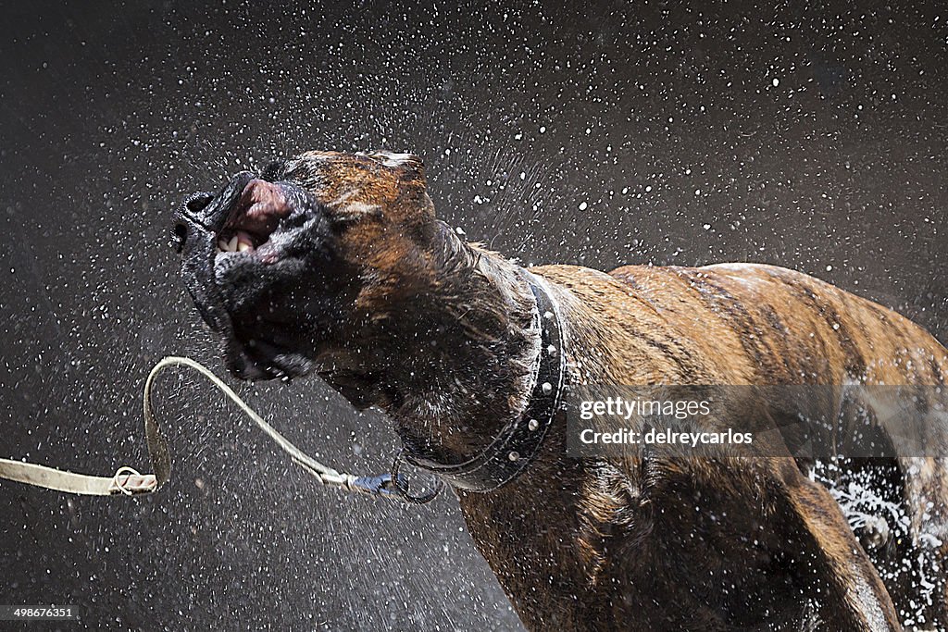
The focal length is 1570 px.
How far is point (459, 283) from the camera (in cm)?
132.5
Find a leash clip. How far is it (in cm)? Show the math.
Position in the image: (401, 484)
Edges: (356, 478), (440, 492)
Size in pixels = √((440 - 356)² + (492 - 478)²) = 85 px
Physical size ≈ 8.0 cm
Distance from the camera = focal length × physical size / size in pixels = 1570 × 8.0 / 85 = 147.8 cm
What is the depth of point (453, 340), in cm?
133.0
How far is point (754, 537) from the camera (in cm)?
141.7
